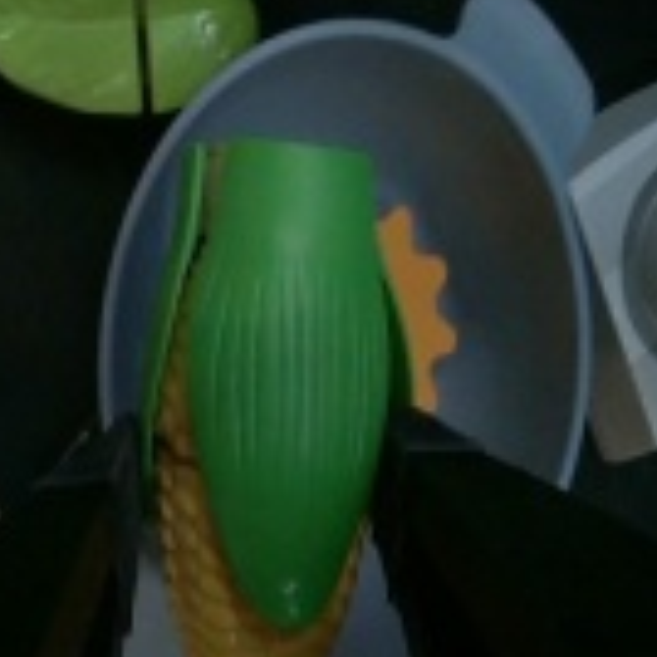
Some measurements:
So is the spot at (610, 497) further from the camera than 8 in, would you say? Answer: yes
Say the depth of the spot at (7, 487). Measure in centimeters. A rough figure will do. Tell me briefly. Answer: From the lens, the spot at (7, 487) is about 23 cm away.
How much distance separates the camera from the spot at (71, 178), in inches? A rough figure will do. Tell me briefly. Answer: The camera is separated from the spot at (71, 178) by 9 in.
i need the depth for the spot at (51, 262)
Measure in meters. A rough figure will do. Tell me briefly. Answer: Relative to the camera, the spot at (51, 262) sits at a depth of 0.23 m.
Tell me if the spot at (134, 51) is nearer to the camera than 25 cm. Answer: yes
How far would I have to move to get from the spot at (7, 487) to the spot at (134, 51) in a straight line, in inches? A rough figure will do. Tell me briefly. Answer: As the crow flies, the spot at (7, 487) to the spot at (134, 51) is 4 in.
